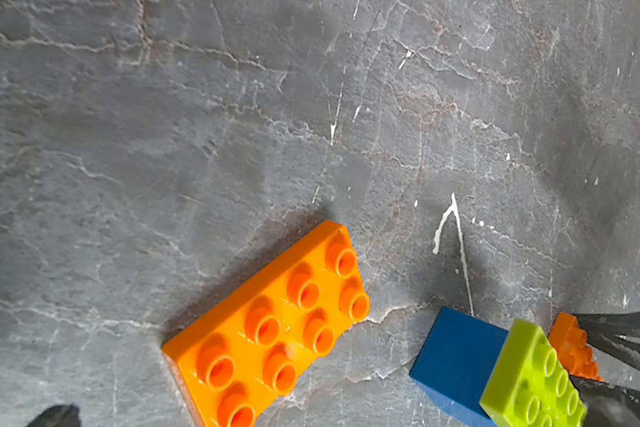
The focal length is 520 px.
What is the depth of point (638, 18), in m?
0.354
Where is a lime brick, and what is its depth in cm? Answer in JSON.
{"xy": [530, 399], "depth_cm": 17.8}
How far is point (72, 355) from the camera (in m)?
0.122
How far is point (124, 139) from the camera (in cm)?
12.7
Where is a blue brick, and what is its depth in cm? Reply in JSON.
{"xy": [463, 344], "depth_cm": 20.9}
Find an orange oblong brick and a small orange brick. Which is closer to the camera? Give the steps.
Orange oblong brick: pixel (241, 356), depth ≈ 14.4 cm
Small orange brick: pixel (576, 337), depth ≈ 29.7 cm
Compare the depths: 14.4 < 29.7
Closer to the camera: orange oblong brick
